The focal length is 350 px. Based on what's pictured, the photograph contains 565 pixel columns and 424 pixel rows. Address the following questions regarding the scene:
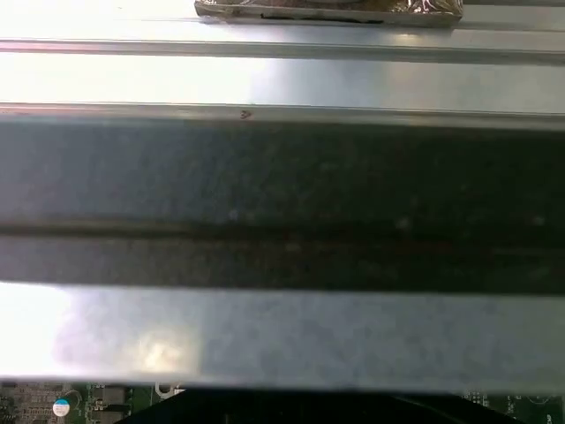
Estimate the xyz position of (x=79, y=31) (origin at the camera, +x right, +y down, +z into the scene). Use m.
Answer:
(-0.123, -0.113, 0.211)

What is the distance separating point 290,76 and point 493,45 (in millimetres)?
125

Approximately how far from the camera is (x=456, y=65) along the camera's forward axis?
8.27 inches

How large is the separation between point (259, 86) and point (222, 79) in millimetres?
23

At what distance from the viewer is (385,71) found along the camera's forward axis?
21.0cm

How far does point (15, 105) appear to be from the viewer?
0.680 ft

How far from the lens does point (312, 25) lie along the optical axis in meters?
0.212

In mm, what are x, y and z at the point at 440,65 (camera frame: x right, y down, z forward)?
(97, -91, 210)

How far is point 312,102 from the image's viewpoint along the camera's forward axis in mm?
208

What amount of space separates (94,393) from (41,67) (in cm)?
18.8

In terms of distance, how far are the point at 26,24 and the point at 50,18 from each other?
0.048 feet

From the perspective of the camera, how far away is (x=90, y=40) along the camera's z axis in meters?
0.211

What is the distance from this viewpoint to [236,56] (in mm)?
211

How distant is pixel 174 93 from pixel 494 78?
0.632 ft

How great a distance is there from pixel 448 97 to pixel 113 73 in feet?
0.660

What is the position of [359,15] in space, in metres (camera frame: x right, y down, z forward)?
(0.047, -0.119, 0.206)

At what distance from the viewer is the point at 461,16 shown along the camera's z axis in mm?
203

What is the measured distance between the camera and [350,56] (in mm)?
211
